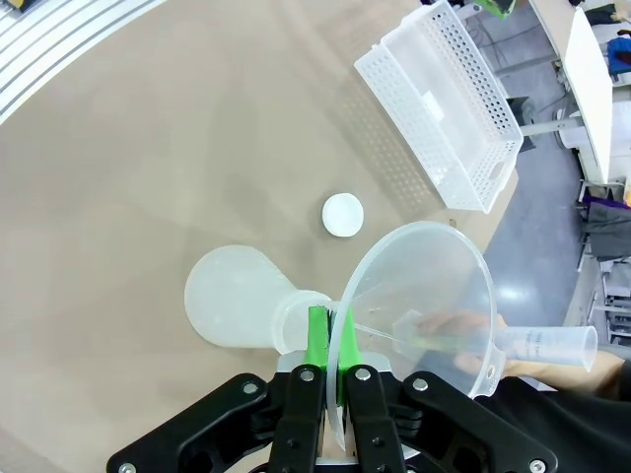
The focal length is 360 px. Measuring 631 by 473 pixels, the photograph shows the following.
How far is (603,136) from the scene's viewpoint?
1.18m

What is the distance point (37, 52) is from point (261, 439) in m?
0.40

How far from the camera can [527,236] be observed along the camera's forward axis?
226.0 centimetres

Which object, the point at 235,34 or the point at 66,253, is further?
the point at 235,34

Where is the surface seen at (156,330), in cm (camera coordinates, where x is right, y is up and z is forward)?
(-15.9, -8.5, 32.1)

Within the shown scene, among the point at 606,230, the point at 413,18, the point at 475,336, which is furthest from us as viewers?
the point at 606,230

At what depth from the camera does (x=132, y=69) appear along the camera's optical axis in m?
0.30

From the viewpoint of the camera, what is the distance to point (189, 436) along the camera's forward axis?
3.14 inches

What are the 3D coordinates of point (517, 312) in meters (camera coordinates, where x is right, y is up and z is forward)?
(1.361, -0.470, 2.166)

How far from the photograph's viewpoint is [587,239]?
9.626ft

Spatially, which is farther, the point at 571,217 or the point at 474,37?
the point at 571,217

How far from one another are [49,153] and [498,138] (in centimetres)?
67.6

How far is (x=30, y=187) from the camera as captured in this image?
0.26m

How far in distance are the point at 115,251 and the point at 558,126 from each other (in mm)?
1607

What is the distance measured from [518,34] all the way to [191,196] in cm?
313.6

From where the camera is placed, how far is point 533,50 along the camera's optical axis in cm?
242.5

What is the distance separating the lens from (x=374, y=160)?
46.0 cm

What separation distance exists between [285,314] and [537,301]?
2.75 meters

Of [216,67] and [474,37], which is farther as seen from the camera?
[474,37]

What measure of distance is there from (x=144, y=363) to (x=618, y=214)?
3.34 meters

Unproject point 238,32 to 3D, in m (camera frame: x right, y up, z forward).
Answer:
(-0.093, 0.247, 0.359)

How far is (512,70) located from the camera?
200.9 centimetres

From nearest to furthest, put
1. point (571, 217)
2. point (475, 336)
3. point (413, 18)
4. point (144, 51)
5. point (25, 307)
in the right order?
point (475, 336) → point (25, 307) → point (144, 51) → point (413, 18) → point (571, 217)
